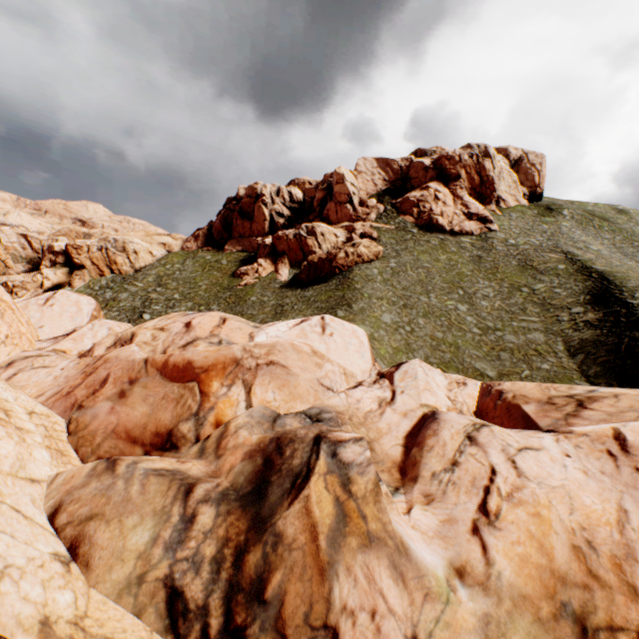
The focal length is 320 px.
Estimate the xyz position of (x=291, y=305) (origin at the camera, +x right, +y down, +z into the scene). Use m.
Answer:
(-3.20, -1.63, 35.94)

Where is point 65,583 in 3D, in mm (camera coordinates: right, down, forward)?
(-3737, 3884, 4699)

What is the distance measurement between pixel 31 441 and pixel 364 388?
929 cm

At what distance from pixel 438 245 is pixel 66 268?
55112 millimetres

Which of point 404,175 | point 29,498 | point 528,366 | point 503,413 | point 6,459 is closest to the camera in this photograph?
point 29,498

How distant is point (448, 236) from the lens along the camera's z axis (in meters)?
48.1

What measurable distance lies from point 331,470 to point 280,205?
186ft

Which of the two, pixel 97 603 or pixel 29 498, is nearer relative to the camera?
pixel 97 603

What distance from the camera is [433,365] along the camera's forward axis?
27.8 meters

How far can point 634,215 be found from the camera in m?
60.8

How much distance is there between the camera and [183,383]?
339 inches

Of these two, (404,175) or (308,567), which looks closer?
(308,567)

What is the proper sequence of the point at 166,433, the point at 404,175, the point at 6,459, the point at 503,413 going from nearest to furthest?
the point at 6,459
the point at 166,433
the point at 503,413
the point at 404,175

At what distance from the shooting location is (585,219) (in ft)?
177

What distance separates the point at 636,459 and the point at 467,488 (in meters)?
4.01

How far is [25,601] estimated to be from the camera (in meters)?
3.96

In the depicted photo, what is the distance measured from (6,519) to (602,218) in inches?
3090

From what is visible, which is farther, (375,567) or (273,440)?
(273,440)

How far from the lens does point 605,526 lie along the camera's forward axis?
6066mm

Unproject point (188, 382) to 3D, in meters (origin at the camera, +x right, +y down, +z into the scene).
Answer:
(-3.53, 1.70, 8.58)

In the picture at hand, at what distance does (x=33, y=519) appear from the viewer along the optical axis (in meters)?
5.35

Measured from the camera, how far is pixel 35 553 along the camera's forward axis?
475cm

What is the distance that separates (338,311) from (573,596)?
90.3ft
